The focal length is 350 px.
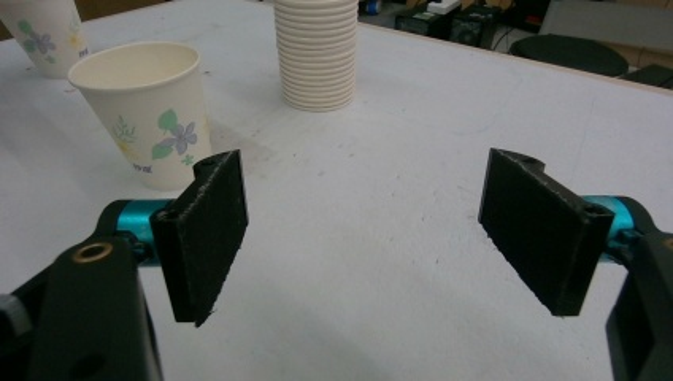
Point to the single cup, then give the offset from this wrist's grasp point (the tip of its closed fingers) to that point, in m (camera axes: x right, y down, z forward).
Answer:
[146, 111], offset (-0.116, -0.051, 0.083)

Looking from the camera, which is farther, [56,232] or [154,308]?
[56,232]

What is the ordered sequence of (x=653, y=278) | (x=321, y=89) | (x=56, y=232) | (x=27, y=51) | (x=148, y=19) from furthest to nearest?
(x=148, y=19), (x=27, y=51), (x=321, y=89), (x=56, y=232), (x=653, y=278)

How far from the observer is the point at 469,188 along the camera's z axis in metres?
0.241

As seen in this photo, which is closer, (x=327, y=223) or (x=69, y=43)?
(x=327, y=223)

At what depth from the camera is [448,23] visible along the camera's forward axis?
1.615m

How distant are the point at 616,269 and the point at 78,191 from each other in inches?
13.46

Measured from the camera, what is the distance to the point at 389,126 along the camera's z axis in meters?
0.301

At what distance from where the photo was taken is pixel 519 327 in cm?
16.6

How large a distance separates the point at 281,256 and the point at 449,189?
0.124 metres

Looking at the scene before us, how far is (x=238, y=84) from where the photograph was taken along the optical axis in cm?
36.4

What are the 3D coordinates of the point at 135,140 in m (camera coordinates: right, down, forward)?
(-0.121, -0.030, 0.208)

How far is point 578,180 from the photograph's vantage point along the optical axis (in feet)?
0.815

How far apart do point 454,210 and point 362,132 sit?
0.108m

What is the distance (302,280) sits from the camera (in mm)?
186

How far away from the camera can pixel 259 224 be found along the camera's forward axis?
0.216m

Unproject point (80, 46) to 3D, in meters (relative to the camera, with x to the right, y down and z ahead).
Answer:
(-0.276, -0.155, 0.370)
